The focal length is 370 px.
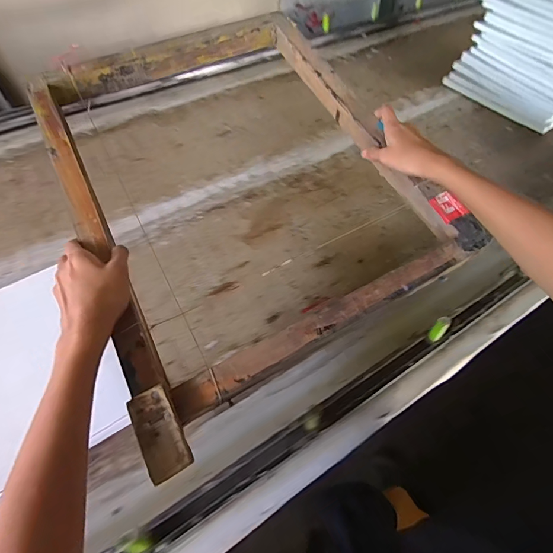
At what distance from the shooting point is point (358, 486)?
18.36 inches

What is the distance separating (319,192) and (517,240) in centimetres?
38.3

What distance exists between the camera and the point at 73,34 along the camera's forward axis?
1.057 m

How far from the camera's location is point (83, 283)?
352mm

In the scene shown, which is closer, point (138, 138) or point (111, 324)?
point (111, 324)

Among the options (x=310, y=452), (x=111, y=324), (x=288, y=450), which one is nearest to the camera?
(x=111, y=324)

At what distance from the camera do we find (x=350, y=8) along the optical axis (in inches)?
51.70

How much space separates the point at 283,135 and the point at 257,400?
557mm

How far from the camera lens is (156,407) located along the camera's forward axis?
1.056 ft

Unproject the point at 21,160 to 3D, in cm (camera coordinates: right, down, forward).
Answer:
(-50.6, -23.3, 74.3)

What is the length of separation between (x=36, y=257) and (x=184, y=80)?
1.915 ft

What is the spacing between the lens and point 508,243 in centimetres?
34.7

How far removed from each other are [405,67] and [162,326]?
0.906m

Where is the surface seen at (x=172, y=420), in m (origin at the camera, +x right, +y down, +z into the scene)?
(-0.084, 0.116, 0.319)

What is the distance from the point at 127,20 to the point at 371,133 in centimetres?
104.1

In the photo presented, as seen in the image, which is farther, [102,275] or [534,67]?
[534,67]

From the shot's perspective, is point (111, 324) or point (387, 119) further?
point (387, 119)

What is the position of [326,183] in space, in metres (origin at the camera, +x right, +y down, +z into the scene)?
(0.096, -0.178, 0.685)

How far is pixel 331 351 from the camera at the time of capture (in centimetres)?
49.8

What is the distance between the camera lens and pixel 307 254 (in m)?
0.598

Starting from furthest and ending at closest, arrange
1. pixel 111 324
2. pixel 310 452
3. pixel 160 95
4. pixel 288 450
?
pixel 160 95 → pixel 310 452 → pixel 288 450 → pixel 111 324

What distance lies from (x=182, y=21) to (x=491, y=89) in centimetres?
95.2

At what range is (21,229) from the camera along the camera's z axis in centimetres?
64.2
